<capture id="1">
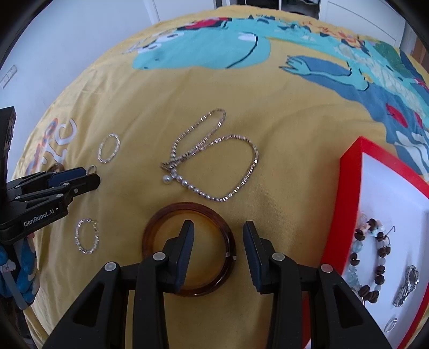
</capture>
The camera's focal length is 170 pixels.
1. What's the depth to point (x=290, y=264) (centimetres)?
6.9
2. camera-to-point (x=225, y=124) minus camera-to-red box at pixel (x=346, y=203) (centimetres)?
6.1
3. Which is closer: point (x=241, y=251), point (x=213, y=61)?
point (x=241, y=251)
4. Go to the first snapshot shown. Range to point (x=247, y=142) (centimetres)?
14.5
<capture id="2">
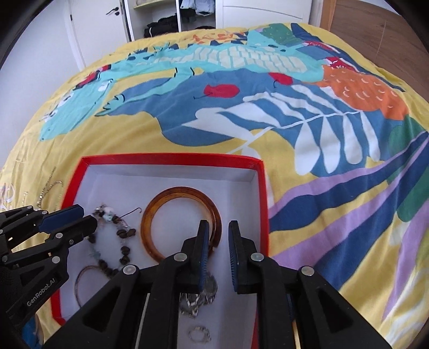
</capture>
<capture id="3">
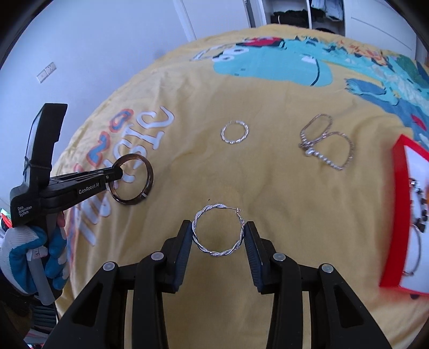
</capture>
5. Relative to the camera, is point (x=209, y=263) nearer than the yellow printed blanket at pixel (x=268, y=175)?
yes
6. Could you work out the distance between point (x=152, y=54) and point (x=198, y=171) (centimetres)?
189.3
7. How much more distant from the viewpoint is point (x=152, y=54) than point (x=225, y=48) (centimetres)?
81.8
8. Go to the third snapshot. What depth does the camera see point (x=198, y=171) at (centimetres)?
20.9
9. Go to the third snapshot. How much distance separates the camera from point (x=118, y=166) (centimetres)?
21.5
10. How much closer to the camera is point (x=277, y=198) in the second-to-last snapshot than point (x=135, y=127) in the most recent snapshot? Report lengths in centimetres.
15.0
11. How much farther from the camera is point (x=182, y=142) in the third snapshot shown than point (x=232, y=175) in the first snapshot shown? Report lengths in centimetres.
11.1
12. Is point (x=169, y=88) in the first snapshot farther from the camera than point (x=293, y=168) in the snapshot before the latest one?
yes
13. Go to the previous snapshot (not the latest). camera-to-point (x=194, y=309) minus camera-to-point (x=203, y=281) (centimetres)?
3.9
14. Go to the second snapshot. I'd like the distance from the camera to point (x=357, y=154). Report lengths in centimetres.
17.1
